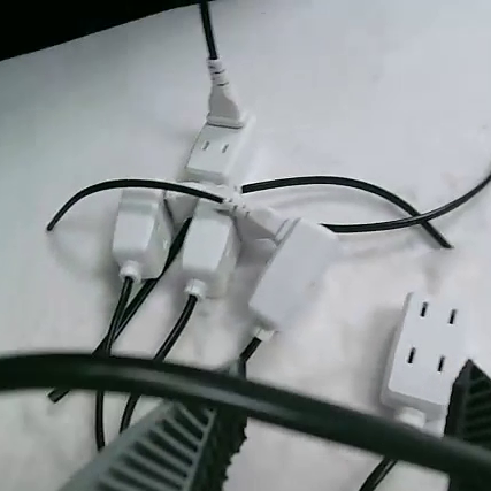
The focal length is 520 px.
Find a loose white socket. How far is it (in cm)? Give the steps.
Pixel: (423, 351)
Edge pixels: (410, 406), (444, 303)
Apparent span = √((444 − 410)² + (406 − 303)²) = 108 px
Actual span ≈ 4.6 cm
Distance = focal length × actual span / apparent span = 520 × 4.6 / 108 = 22.1 cm
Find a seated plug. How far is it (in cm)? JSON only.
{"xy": [224, 104], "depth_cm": 28.4}
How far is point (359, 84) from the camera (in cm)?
32.9
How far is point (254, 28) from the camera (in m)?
0.376
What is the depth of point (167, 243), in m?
0.271
